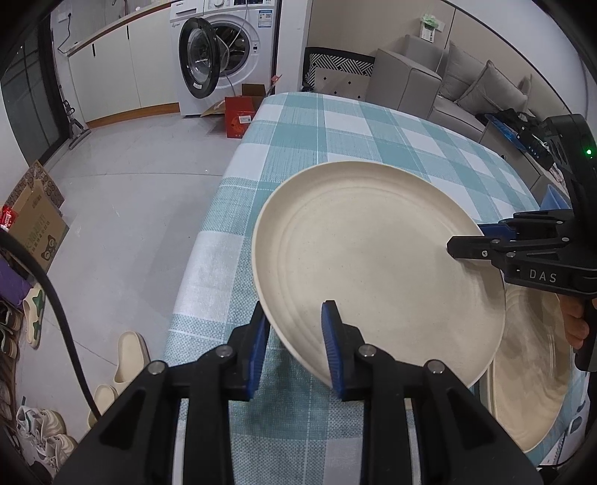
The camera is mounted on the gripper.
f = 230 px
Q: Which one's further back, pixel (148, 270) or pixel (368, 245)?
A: Pixel (148, 270)
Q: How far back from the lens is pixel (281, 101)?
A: 368 millimeters
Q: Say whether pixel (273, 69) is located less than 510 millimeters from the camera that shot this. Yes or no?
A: No
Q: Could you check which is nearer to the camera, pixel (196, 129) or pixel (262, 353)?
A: Pixel (262, 353)
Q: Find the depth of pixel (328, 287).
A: 146 millimeters
